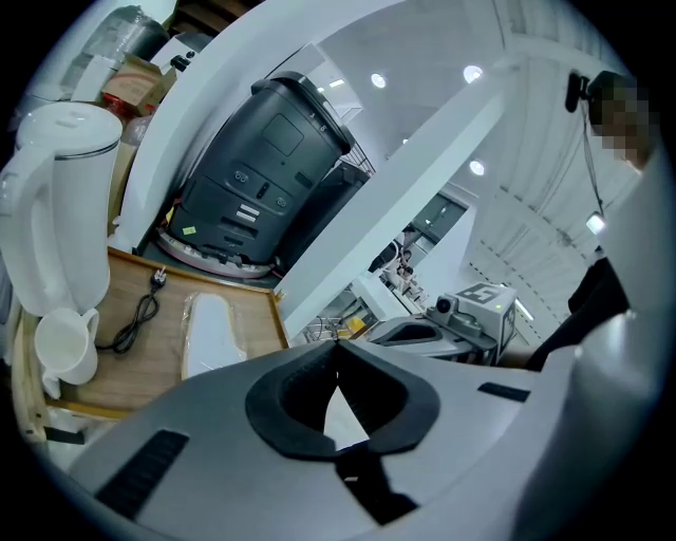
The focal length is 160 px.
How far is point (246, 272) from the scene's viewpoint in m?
0.862

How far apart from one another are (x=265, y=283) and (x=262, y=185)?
2.169 ft

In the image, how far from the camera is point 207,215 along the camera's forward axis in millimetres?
583

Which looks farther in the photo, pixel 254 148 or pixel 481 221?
pixel 481 221

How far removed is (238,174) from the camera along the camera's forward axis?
1.822 feet

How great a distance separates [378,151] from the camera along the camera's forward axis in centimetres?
525.6

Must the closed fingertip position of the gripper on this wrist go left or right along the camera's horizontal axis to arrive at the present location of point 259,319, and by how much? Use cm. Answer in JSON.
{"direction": "left", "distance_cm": 20.4}

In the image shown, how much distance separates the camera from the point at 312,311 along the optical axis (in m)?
0.912

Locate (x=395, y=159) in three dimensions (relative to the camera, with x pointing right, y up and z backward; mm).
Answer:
(314, 561, -716)

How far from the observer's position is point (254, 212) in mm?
703

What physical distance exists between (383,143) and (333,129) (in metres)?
6.352

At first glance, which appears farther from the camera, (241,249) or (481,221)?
(481,221)

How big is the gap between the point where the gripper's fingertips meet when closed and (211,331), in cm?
27.8

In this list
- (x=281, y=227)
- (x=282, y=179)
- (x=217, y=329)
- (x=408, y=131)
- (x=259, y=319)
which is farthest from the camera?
(x=408, y=131)

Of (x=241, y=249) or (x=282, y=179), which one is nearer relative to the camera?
(x=282, y=179)

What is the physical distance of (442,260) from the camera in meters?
4.909

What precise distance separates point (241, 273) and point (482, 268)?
5825mm

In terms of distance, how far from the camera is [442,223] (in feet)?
17.652

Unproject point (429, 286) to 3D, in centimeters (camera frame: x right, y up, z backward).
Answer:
(318.0, -73.4, -492.6)

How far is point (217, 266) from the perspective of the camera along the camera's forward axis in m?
0.713

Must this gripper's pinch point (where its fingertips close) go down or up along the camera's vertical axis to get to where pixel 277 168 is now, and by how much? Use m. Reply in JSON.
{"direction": "up", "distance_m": 0.490}

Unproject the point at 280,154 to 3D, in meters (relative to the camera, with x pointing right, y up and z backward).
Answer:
(-0.242, 0.484, -0.591)

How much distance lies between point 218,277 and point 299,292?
1.468ft

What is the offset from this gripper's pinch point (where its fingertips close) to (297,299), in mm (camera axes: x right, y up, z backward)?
(-216, -131, -721)

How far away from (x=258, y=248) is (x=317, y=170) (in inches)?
21.27

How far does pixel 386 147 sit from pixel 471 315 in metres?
7.078

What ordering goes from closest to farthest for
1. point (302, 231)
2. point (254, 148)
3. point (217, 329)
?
point (217, 329) → point (254, 148) → point (302, 231)
